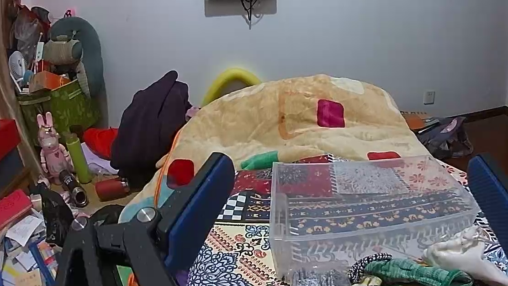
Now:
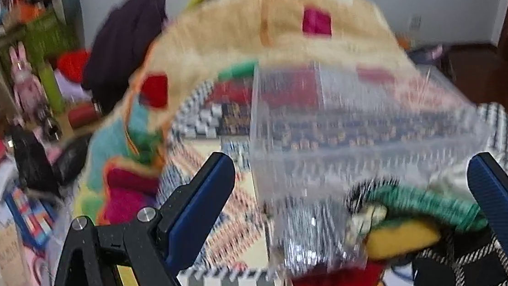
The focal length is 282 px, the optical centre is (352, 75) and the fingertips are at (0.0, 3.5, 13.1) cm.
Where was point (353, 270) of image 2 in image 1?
out of view
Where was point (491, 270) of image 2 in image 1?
out of view
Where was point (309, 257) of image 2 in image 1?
out of view
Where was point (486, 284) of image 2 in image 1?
out of view
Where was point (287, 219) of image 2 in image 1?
out of view
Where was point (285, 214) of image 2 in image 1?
[298, 283]
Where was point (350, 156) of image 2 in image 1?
[357, 236]
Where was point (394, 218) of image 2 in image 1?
out of view
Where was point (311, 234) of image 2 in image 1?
out of view
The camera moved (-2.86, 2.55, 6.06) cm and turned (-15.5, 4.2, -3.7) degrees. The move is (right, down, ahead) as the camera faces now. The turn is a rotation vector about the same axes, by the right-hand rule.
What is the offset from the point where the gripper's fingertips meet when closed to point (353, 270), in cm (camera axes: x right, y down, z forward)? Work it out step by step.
In image 1: out of view, so can't triangulate
Depth ≈ 17.8 cm
Right of the camera ≈ 0.1 cm
Down from the camera ≈ 14.9 cm
From the fingertips = (right, down, depth) - fingertips = (0.1, 14.9, 17.8) - (0.0, 3.5, 13.1) = (0.1, 11.4, 4.7) cm
Would closing now pinch that exact spot? no
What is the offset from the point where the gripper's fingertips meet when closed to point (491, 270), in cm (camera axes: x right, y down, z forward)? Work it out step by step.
In image 1: out of view, so can't triangulate
Depth ≈ 17.6 cm
Right of the camera ≈ 12.0 cm
Down from the camera ≈ 16.8 cm
From the fingertips = (right, down, depth) - fingertips = (12.0, 16.8, 17.6) - (0.0, 3.5, 13.1) = (12.0, 13.3, 4.5) cm
Would closing now pinch that exact spot? no
